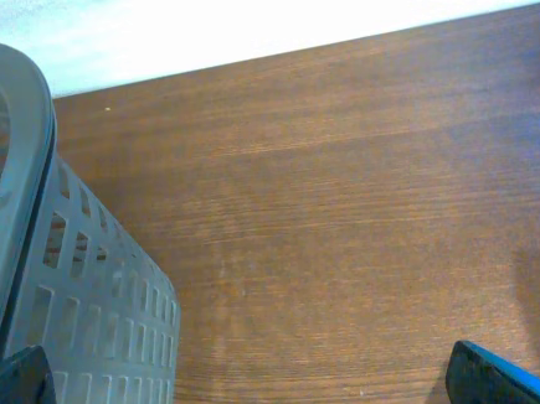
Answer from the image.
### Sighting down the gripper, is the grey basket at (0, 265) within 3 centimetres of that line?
no

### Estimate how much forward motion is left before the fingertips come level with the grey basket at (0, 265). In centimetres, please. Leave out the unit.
5

